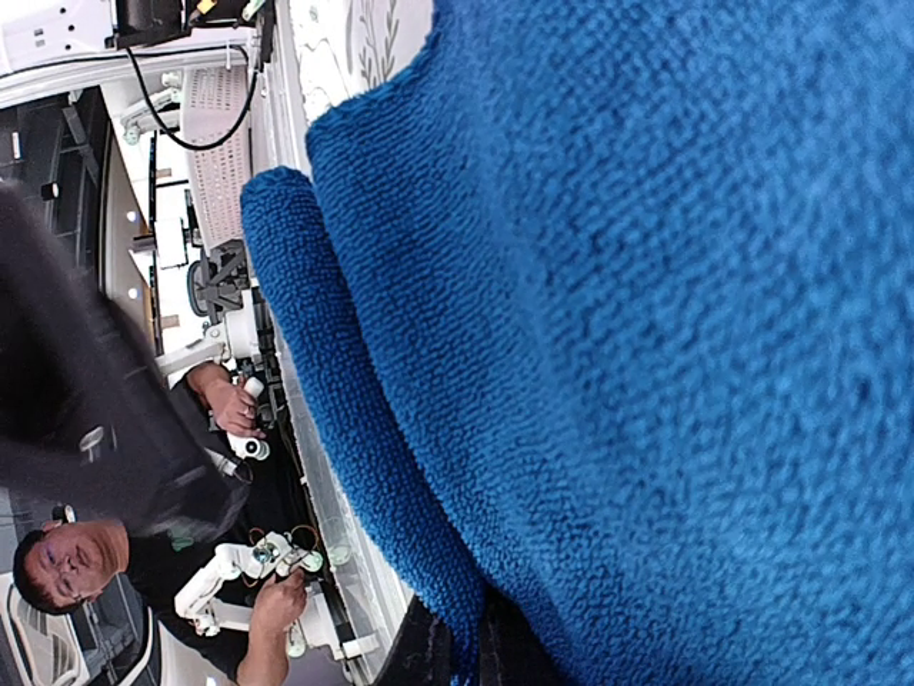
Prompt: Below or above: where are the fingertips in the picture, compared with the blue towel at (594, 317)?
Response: below

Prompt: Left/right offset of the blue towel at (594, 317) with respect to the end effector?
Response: 1.4 cm right

